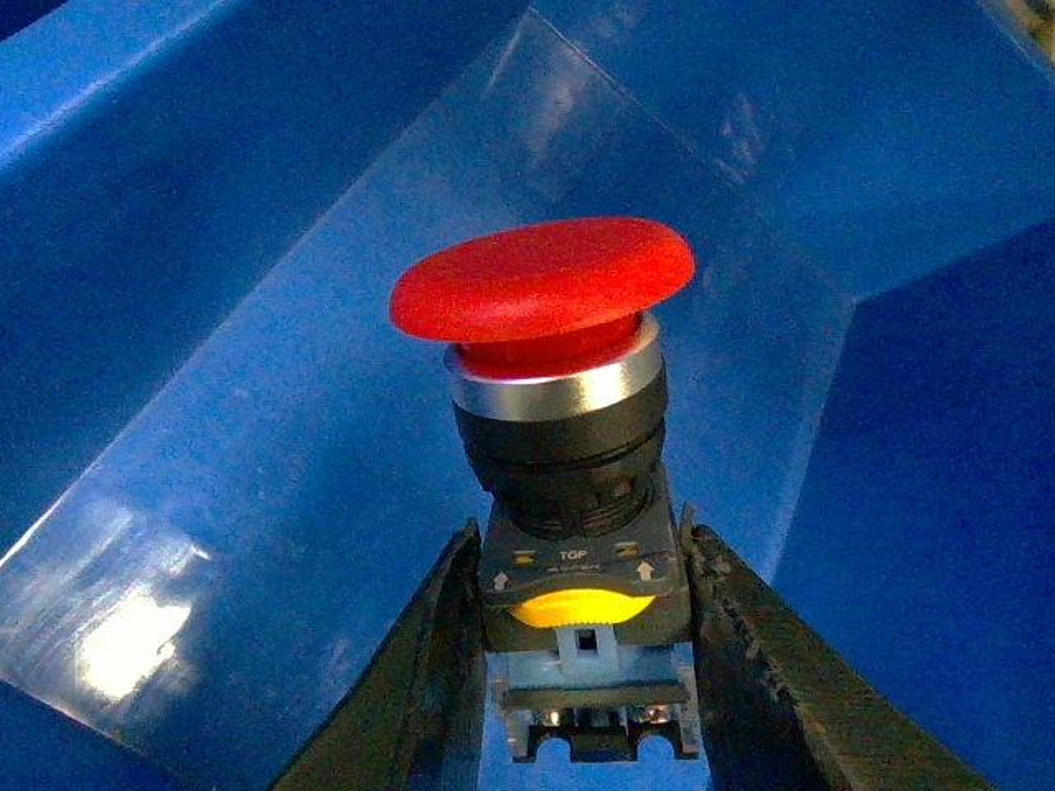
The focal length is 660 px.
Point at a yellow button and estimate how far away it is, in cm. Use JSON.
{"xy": [577, 605], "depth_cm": 8.4}
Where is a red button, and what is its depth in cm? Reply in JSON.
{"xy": [544, 292], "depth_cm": 7.5}
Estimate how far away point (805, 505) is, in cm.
39.3
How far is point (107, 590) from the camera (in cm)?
23.4
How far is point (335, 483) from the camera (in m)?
0.283
